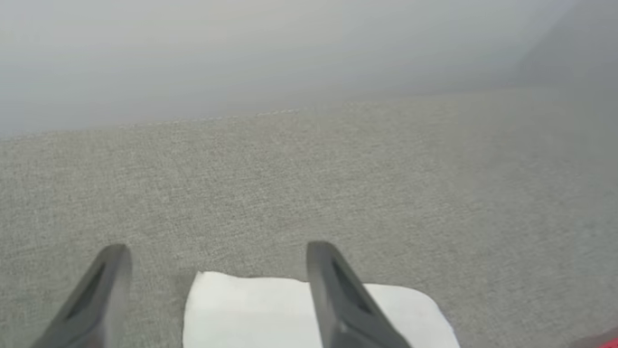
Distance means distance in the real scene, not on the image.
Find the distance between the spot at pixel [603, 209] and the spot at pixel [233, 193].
about 11 inches
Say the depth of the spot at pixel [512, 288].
about 11 inches
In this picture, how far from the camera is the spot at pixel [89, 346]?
about 3 inches
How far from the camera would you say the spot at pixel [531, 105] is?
about 18 inches
